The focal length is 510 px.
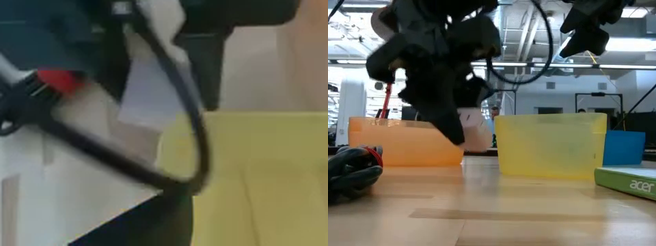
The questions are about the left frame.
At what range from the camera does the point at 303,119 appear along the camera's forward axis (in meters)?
0.260

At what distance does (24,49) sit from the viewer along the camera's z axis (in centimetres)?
22.3

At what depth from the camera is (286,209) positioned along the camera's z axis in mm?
304

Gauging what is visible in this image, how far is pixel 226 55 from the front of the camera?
1.197ft

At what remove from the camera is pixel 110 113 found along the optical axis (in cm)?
38.7

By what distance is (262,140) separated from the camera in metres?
0.298

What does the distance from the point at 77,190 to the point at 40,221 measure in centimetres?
3.3

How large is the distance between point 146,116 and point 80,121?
0.103 meters

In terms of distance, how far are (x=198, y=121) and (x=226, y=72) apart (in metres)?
0.091

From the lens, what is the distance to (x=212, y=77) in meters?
0.281

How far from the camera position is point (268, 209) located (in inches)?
12.15

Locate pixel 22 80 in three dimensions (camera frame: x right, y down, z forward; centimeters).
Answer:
(-9.8, -3.1, 39.8)

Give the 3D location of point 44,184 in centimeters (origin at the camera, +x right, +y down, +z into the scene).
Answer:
(-8.1, 4.3, 38.7)

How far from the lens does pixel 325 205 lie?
11.57 inches

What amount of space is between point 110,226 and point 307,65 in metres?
0.274

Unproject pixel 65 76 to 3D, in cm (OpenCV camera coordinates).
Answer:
(-6.7, -3.4, 38.8)
